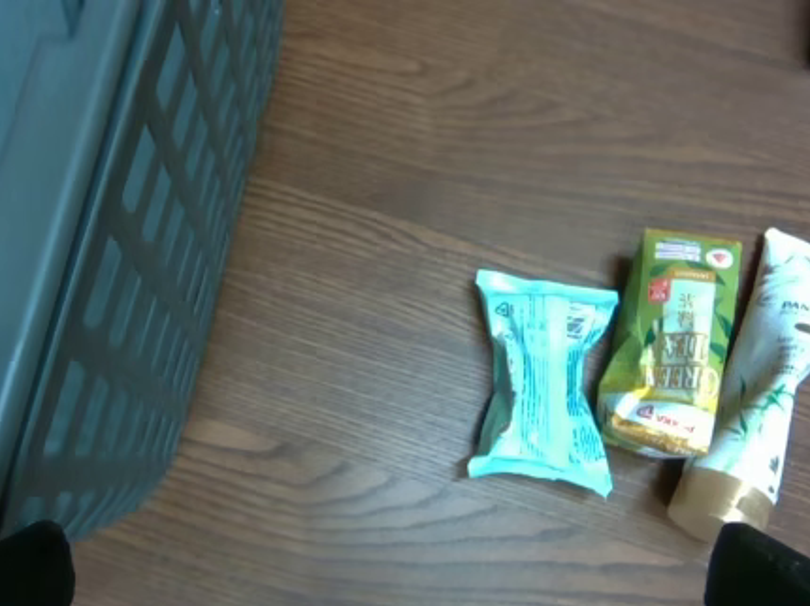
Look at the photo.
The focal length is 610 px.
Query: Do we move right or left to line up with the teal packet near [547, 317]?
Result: I'd say right.
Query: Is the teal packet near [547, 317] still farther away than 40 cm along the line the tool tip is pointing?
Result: No.
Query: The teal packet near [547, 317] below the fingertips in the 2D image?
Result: No.
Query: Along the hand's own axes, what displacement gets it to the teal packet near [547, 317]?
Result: Move 10.1 cm to the right, 7.7 cm down and 26.6 cm forward.
